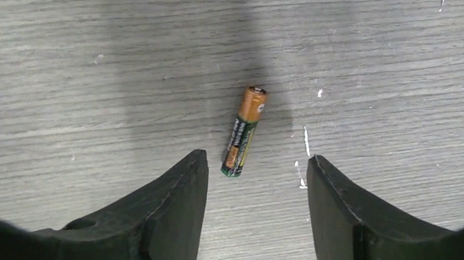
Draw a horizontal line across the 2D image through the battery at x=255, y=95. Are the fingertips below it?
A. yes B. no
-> A.
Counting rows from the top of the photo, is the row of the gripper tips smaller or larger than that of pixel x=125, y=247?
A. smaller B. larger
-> A.
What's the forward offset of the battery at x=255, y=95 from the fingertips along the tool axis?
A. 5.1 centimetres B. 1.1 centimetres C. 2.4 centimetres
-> C.
